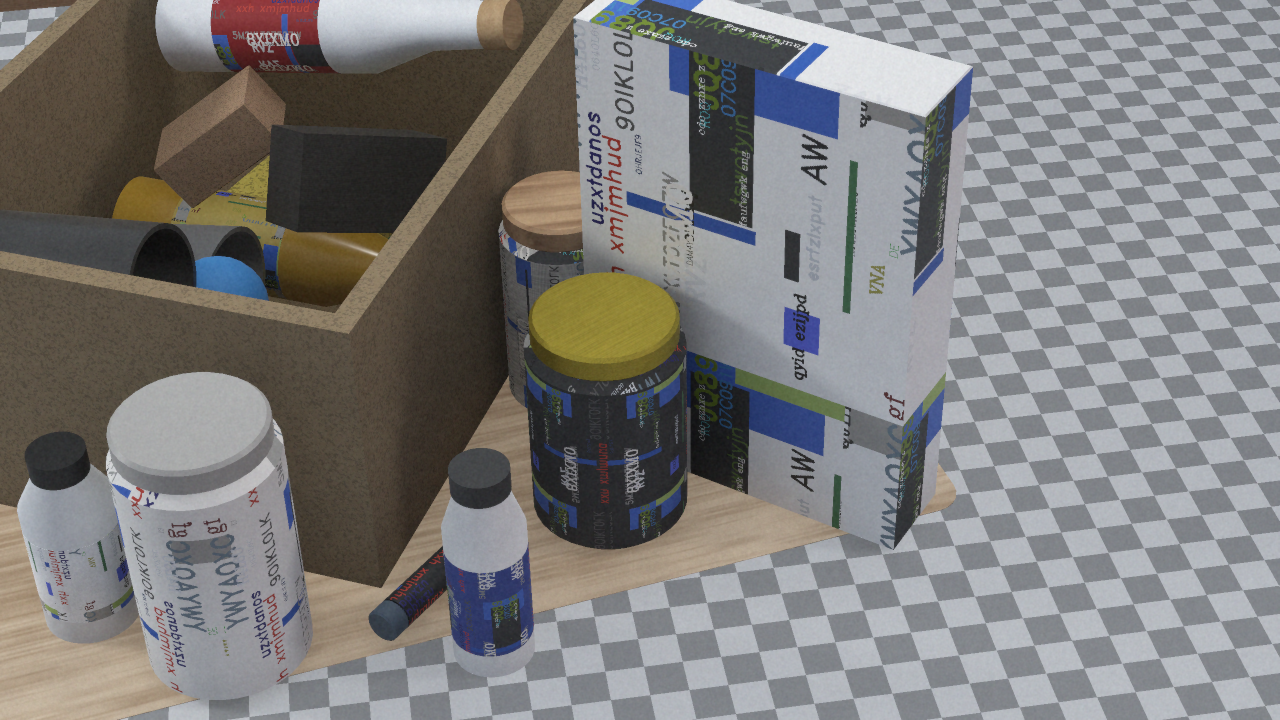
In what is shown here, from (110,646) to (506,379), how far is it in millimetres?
293

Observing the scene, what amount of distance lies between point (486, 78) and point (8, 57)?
424 mm

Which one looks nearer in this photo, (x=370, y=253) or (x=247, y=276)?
(x=247, y=276)

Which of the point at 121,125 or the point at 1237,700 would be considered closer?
the point at 1237,700

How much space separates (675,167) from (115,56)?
1.435ft

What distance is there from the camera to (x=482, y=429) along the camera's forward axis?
1.237 metres

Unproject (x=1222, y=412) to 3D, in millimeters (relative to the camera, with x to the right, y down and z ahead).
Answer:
(339, 31, 1237)

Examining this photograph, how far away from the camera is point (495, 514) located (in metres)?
1.024

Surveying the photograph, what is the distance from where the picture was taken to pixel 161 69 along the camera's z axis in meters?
1.390

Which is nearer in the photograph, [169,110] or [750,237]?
[750,237]

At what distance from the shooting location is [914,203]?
3.322ft

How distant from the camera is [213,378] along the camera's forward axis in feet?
3.384

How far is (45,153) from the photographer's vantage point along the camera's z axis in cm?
127.4

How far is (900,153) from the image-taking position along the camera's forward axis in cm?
100.1

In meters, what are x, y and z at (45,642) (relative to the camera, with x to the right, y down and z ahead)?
(-0.309, 0.147, 1.106)

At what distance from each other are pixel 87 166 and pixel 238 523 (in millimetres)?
408

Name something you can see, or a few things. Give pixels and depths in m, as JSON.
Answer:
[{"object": "jar", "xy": [210, 534], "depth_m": 0.997}, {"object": "box", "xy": [219, 137], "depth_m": 1.289}]

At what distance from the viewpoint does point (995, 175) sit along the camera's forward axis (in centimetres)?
144.1
